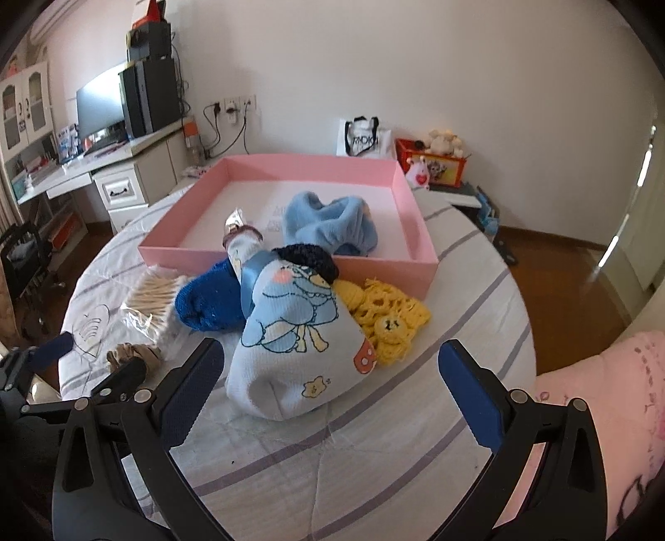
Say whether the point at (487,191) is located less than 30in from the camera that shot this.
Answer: No
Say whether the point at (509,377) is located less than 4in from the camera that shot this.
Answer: No
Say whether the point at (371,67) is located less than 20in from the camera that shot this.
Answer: No
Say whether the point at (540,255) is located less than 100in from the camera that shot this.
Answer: Yes
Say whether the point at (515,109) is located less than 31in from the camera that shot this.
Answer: No
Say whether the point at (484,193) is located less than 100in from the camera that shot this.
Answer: Yes
